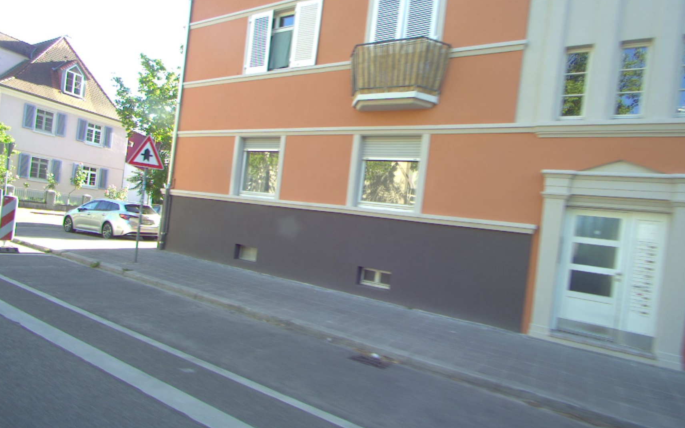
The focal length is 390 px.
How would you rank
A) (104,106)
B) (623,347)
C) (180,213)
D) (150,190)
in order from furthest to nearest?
1. (104,106)
2. (150,190)
3. (180,213)
4. (623,347)

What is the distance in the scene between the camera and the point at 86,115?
92.6ft

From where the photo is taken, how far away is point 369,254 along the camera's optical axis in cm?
828

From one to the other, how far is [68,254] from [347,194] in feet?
23.1

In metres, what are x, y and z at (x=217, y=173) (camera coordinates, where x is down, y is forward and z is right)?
(-1.08, 10.84, -3.43)

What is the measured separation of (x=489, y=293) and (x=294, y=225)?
14.8 ft

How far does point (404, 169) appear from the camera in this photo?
12676 millimetres

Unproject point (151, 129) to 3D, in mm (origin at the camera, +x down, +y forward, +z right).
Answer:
(-3815, 18462, -8957)

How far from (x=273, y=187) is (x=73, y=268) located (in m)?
4.89

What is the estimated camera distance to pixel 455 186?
7.54 meters

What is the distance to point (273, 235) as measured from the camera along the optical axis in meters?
9.62

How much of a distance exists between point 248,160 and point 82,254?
15.6 ft

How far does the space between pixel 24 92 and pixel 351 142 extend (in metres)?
26.3

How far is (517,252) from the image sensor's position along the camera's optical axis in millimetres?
6877

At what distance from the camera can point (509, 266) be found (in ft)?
22.7

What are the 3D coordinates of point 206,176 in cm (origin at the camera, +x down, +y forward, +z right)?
(-101, 1108, -383)

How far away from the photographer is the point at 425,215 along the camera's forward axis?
7680mm

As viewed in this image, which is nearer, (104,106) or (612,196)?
(612,196)

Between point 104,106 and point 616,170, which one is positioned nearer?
point 616,170

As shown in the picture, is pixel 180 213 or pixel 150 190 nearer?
pixel 180 213

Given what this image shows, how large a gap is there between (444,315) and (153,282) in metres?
5.74

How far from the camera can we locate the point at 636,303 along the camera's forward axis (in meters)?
6.23

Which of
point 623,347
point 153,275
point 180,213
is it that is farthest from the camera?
point 180,213
